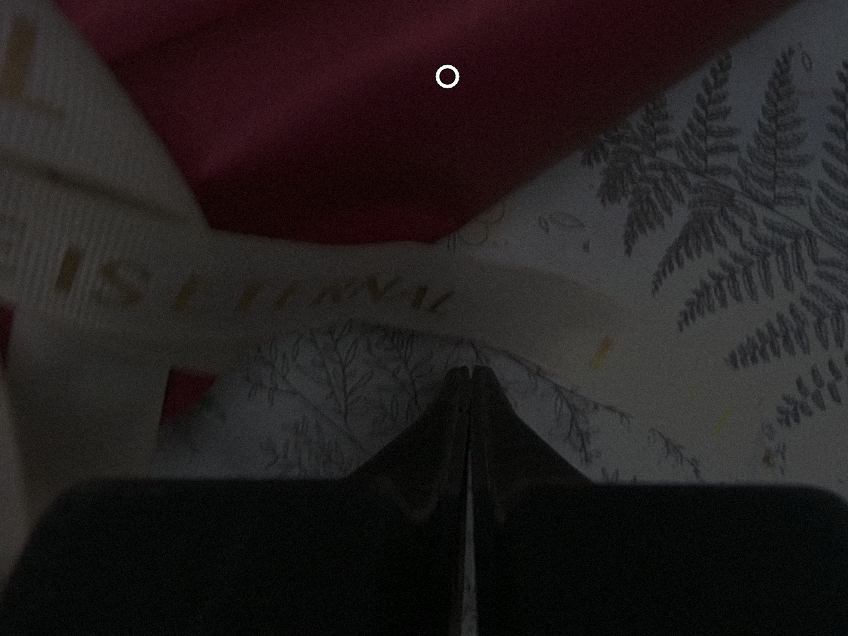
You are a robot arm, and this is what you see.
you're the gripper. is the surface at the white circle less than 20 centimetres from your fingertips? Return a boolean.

true

